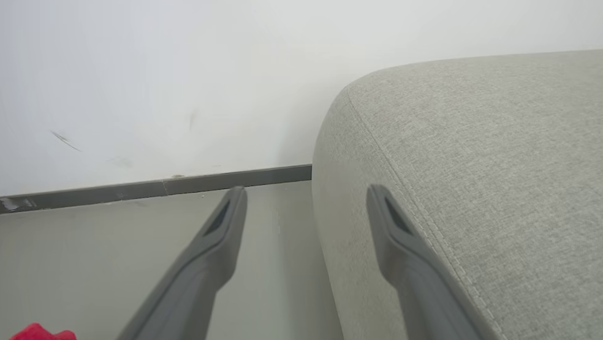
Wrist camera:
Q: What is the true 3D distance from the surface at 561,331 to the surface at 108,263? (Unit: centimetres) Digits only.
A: 68.1
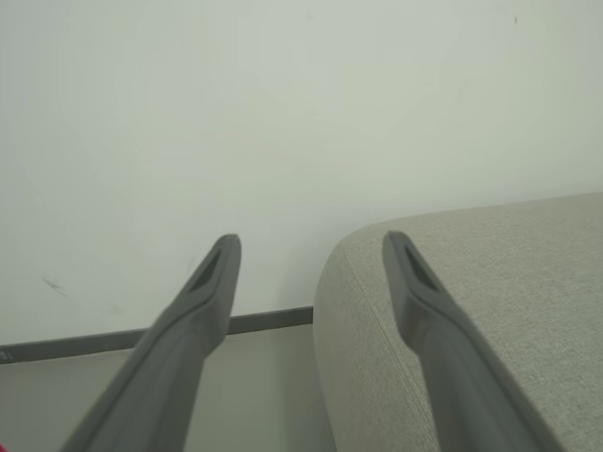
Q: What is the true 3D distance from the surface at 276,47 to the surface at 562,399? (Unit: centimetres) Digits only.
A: 56.3
